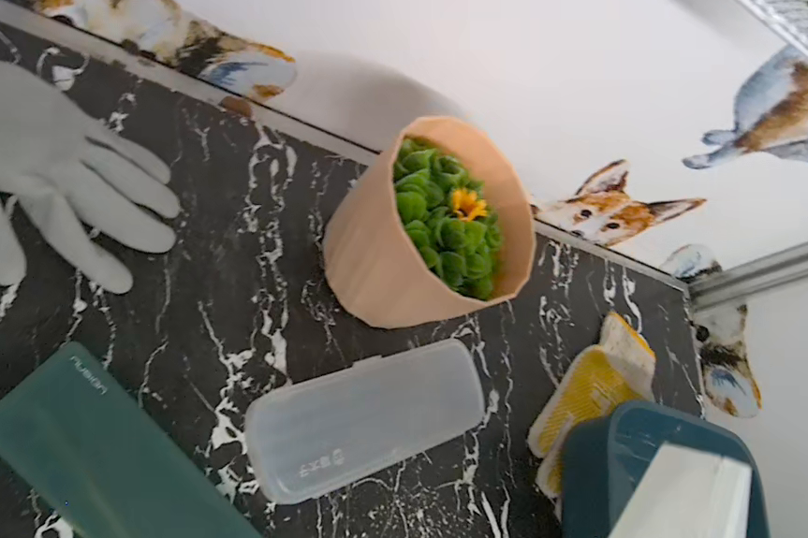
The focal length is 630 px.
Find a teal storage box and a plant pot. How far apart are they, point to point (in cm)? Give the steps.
Teal storage box: pixel (83, 445), depth ≈ 35.8 cm
Plant pot: pixel (376, 274), depth ≈ 44.5 cm
Offset in the image plane ≈ 19.4 cm
Depth offset = 44.5 − 35.8 = 8.7 cm
Total distance = √(offset in the image plane² + depth offset²) = √(19.4² + 8.7²) = 21.3 cm
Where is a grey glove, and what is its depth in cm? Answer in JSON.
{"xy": [21, 145], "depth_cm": 38.4}
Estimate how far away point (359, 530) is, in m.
0.465
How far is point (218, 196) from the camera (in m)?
0.482
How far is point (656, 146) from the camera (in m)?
0.613
